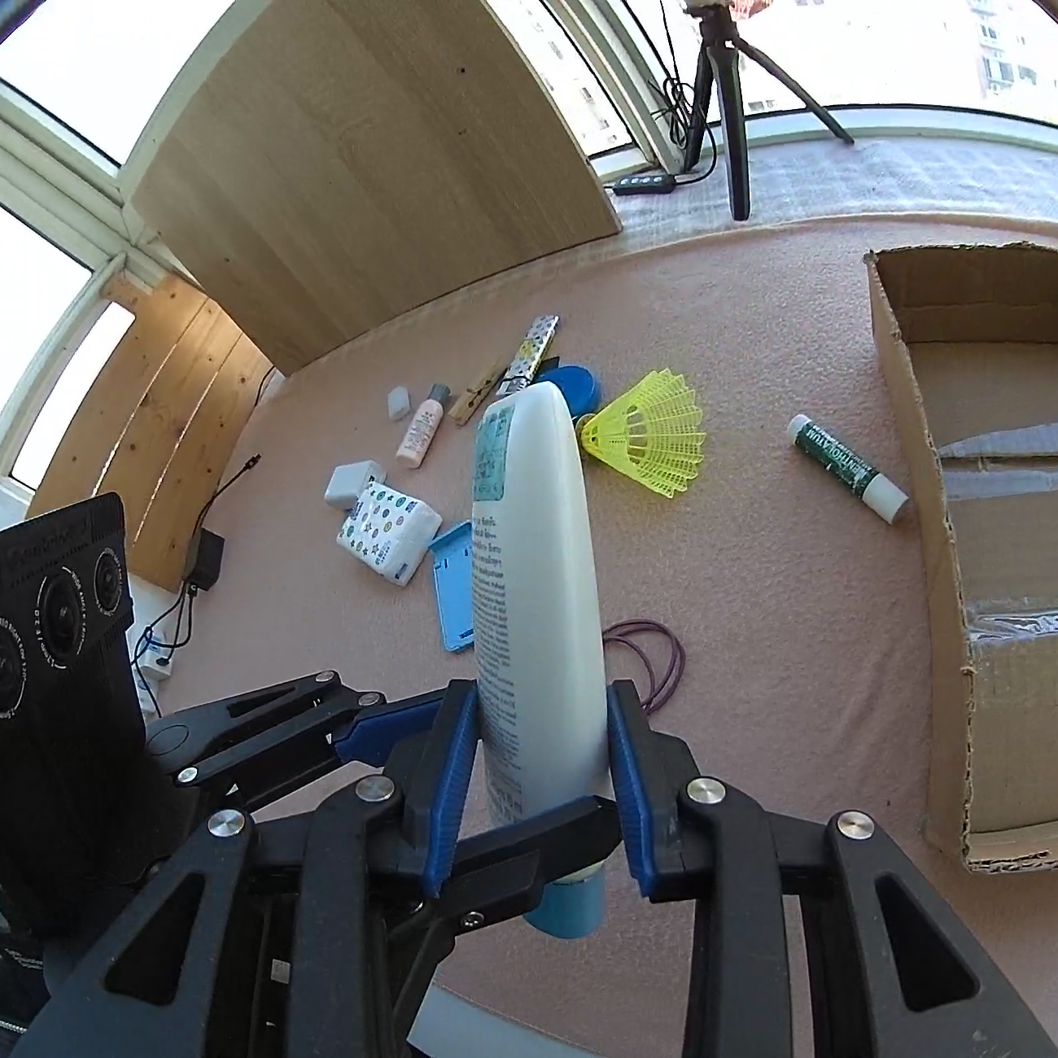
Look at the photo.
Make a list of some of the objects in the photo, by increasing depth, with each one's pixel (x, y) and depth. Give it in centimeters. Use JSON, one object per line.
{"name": "blue round lid", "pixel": [573, 910], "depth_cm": 11.0}
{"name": "green glue stick", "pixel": [880, 494], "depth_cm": 18.2}
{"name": "purple cord loop", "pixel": [659, 692], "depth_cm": 21.5}
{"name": "yellow shuttlecock", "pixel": [649, 434], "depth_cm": 23.3}
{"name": "blue round lid", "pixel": [579, 388], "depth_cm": 30.1}
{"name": "white patterned tissue pack", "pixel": [391, 531], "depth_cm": 31.8}
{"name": "blue plastic tray", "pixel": [450, 551], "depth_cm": 31.9}
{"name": "small pink bottle", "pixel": [426, 421], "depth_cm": 37.3}
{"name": "black power adapter", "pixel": [203, 567], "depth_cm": 51.1}

